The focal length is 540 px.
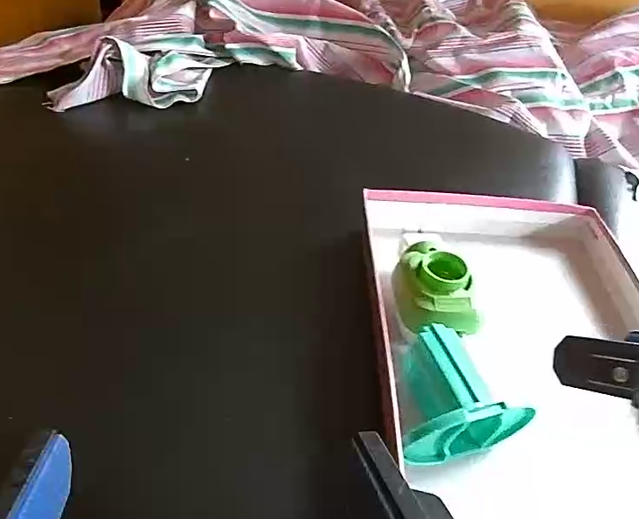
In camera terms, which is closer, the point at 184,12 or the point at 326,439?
the point at 326,439

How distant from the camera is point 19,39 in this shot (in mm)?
900

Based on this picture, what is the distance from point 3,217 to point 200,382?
0.770 ft

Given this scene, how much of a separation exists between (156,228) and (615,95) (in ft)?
2.26

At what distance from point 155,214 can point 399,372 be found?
217 mm

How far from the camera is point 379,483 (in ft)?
0.32

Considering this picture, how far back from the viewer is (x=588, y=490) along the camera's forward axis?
9.27 inches

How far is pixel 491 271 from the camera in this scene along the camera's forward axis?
357 millimetres

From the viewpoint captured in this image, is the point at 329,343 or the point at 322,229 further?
the point at 322,229

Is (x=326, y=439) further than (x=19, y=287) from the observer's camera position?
No

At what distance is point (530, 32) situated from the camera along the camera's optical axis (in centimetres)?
71.5

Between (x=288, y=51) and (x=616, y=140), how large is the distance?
485mm

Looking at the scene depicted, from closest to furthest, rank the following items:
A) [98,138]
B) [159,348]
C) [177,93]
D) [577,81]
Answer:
[159,348] → [98,138] → [177,93] → [577,81]

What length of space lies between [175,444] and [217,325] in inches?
3.25

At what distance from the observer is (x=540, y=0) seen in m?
0.89

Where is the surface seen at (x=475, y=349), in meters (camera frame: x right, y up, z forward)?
(0.092, -0.051, 0.303)

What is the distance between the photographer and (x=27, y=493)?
79 mm

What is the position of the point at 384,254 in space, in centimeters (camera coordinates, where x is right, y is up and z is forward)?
(4.4, 0.3, 36.1)

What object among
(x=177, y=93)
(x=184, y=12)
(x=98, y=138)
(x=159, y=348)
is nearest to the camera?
(x=159, y=348)

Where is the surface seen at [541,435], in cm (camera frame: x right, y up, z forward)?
(12.3, -9.0, 26.1)

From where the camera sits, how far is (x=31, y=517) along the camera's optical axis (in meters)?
0.08

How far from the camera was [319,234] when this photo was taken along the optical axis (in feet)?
1.25

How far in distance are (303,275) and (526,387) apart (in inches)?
6.18
